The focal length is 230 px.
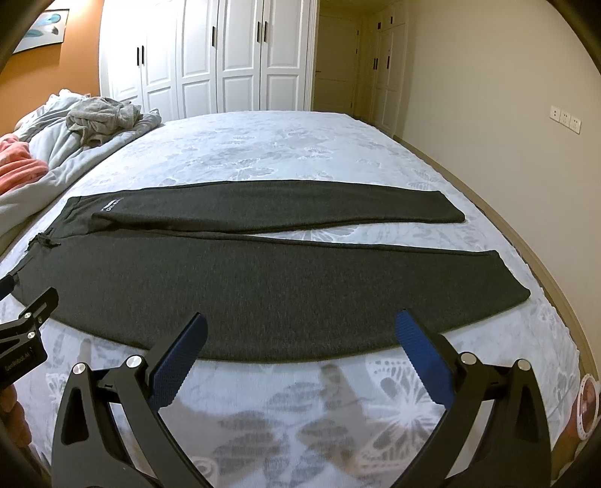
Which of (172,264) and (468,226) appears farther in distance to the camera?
(468,226)

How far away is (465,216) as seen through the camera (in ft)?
1.27

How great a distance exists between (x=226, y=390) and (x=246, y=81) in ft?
7.34

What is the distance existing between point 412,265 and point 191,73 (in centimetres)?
236.0

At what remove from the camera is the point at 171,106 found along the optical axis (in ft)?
5.70

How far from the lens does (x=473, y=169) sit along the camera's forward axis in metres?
1.43

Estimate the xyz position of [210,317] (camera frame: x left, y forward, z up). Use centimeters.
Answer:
(8.6, 20.3, -7.1)

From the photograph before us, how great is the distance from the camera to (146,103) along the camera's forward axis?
1651 millimetres

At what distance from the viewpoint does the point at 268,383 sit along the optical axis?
161 millimetres

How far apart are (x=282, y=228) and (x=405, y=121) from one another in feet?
9.32

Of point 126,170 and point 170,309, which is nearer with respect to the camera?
point 170,309

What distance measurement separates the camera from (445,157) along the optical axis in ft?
5.81

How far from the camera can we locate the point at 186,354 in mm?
83

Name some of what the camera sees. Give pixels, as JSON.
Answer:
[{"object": "wall", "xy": [488, 113]}, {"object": "cuff", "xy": [511, 282]}]

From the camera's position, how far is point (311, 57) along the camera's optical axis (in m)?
1.56

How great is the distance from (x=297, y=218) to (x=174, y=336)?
267 mm

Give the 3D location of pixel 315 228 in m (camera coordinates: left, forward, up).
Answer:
(-0.022, 0.327, 0.021)

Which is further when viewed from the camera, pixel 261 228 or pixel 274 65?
pixel 274 65
